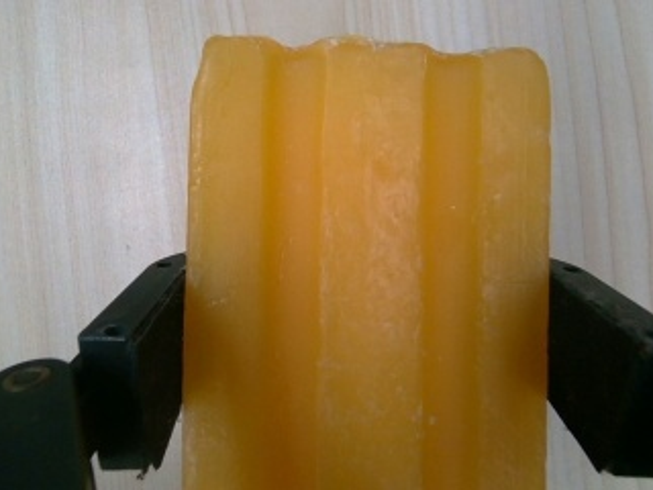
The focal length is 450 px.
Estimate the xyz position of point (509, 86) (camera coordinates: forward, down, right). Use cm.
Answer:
(8.0, -2.8, 3.3)

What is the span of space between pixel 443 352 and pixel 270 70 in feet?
0.193

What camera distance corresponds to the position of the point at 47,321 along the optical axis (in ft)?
0.550

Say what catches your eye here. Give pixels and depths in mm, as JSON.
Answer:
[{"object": "orange ridged block", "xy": [370, 266], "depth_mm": 77}]

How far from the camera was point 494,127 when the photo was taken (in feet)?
0.260

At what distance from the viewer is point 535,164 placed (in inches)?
3.14

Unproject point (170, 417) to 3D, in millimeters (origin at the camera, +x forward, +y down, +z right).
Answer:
(79, 31, -28)

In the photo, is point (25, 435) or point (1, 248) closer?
point (25, 435)

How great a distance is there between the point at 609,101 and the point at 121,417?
0.194 m

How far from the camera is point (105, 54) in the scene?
168 mm

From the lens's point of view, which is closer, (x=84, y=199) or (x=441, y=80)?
(x=441, y=80)

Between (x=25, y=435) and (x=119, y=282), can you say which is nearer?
(x=25, y=435)

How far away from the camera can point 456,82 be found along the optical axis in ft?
0.264

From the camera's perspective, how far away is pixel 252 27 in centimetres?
16.9

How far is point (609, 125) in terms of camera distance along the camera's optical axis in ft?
0.567

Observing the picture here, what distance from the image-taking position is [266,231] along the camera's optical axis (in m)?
0.078

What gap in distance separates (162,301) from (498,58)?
74mm
